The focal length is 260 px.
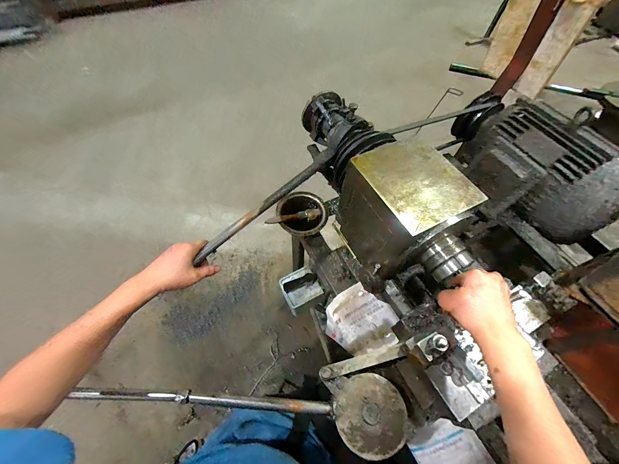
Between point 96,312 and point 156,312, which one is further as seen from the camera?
point 156,312

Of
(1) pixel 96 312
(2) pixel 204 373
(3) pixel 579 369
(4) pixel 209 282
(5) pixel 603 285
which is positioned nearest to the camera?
(1) pixel 96 312

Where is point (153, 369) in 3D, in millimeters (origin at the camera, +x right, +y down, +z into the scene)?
(-692, 609, 1170)

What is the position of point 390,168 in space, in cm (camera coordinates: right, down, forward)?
(13.7, -10.7, 44.6)

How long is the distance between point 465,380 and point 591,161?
19.04 inches

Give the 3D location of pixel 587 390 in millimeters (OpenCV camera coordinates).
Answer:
(565, 324, 536)

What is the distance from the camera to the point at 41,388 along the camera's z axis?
0.31 meters

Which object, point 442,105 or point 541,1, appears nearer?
point 541,1

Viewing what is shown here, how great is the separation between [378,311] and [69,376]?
52.4 cm

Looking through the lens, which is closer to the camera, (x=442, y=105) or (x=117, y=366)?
(x=117, y=366)

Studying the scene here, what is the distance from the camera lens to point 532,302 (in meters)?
0.47

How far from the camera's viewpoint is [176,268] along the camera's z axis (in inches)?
16.13

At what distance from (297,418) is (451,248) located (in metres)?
0.42

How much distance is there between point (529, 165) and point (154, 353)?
1504 millimetres

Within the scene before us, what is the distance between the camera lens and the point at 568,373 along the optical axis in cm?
55.5

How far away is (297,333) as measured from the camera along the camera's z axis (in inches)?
49.62

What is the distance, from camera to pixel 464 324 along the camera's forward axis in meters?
0.34

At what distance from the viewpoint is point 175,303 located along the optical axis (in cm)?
130.8

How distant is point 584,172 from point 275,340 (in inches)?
46.95

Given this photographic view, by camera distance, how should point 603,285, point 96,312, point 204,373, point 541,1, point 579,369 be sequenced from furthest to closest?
point 204,373
point 541,1
point 579,369
point 603,285
point 96,312

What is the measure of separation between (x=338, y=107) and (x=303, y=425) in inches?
26.33

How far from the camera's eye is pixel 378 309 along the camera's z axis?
23.28 inches

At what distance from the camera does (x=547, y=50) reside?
649 millimetres
